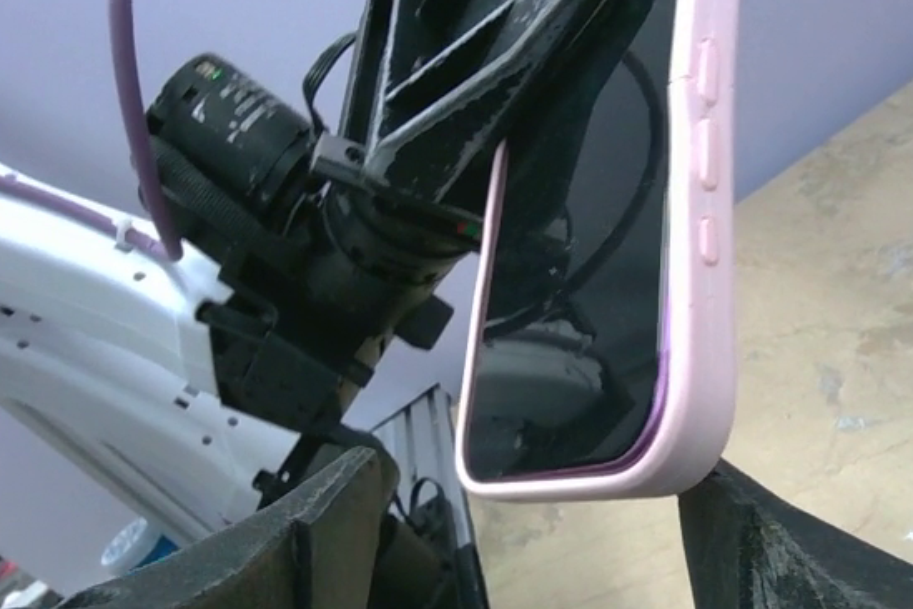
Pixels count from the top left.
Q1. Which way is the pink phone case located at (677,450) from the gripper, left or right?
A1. Right.

